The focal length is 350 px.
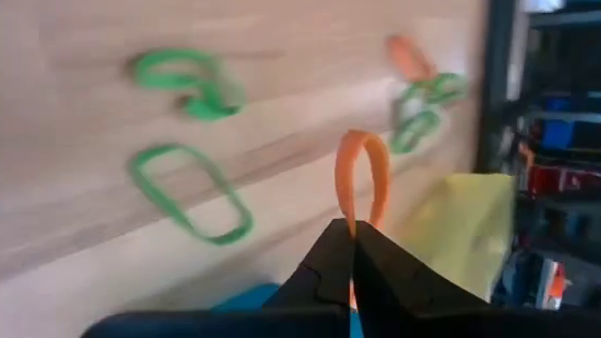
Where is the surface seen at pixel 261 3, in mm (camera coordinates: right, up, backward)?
(-21, 88, -187)

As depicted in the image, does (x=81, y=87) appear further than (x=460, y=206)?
No

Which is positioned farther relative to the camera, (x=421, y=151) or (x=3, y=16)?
(x=421, y=151)

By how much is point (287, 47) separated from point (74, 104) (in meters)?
0.115

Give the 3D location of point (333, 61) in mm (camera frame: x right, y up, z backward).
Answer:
(22, 73, -237)

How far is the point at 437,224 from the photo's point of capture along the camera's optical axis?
1.157ft

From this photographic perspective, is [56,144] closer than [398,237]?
Yes

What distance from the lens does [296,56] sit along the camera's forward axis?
0.697 ft

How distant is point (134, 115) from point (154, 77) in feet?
0.061

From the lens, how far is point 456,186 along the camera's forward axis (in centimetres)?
40.6

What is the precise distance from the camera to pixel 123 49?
0.145 meters

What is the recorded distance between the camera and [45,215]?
0.136m

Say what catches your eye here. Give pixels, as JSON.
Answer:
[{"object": "orange rubber band", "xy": [361, 177]}]

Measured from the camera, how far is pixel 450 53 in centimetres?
37.0

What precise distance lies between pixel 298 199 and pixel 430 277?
0.171 m

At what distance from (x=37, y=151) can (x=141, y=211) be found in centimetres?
4.7

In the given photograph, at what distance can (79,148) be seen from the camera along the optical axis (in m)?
0.140

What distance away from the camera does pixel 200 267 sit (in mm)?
190
